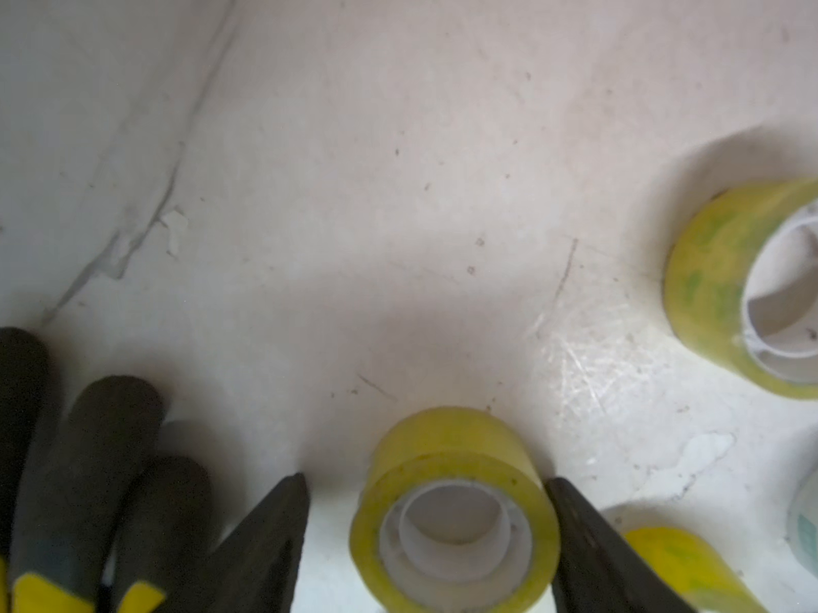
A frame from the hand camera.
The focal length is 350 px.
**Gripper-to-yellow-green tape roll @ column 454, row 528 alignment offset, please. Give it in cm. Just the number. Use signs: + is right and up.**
[+0.7, -1.0]

